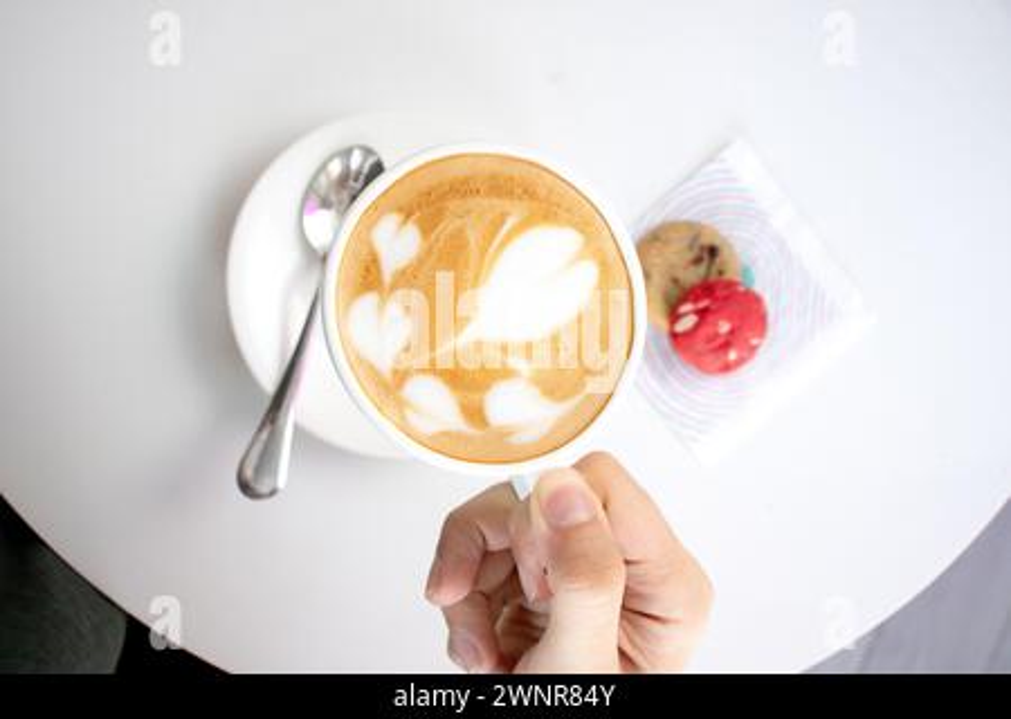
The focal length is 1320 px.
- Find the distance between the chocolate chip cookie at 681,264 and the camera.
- It's 52.2cm away.
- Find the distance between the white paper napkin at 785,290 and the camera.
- It's 52.7cm away.
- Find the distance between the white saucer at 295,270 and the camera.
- It's 48.7cm away.
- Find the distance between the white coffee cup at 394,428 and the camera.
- It's 44.8cm away.
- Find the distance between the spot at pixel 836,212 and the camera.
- It's 52.8cm away.
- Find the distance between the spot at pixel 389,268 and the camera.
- It's 44.2cm away.
